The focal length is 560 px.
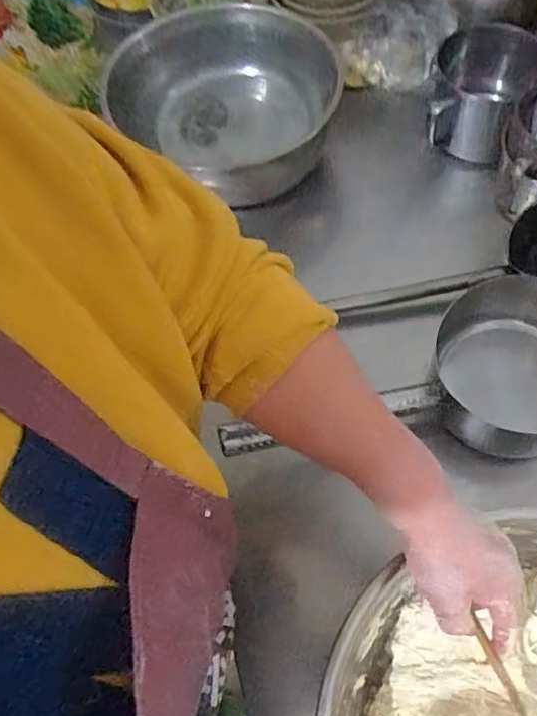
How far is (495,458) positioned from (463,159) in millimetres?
460

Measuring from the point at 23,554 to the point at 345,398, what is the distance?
0.201 metres

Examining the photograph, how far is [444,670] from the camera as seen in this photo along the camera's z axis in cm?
42.0

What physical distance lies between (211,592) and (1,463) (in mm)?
149

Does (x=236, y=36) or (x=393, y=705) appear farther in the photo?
(x=236, y=36)

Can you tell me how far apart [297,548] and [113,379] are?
0.401 meters

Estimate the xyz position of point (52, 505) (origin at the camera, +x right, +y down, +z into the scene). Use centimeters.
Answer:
(-8.5, 6.1, 23.5)

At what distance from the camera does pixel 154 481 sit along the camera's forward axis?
0.283 metres

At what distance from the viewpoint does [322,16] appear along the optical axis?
0.915 m

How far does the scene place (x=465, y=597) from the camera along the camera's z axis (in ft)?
1.063

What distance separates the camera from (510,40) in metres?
0.795

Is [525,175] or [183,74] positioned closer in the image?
[525,175]

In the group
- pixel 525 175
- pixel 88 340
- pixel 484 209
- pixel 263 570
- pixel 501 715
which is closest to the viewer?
pixel 88 340

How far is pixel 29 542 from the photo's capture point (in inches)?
8.99

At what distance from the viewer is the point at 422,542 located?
32.4cm

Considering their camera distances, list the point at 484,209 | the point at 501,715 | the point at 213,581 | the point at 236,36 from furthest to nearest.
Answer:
the point at 236,36 > the point at 484,209 > the point at 501,715 > the point at 213,581

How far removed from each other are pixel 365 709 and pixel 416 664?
0.060 meters

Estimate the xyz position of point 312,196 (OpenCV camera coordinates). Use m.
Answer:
(0.072, -0.229, 0.858)

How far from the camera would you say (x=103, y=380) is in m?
0.267

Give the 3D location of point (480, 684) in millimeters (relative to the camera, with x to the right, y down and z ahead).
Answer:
(171, 265, 399)

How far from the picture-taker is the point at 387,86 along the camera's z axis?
2.982 ft

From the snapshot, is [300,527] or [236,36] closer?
[300,527]

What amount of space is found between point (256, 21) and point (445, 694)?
895 millimetres
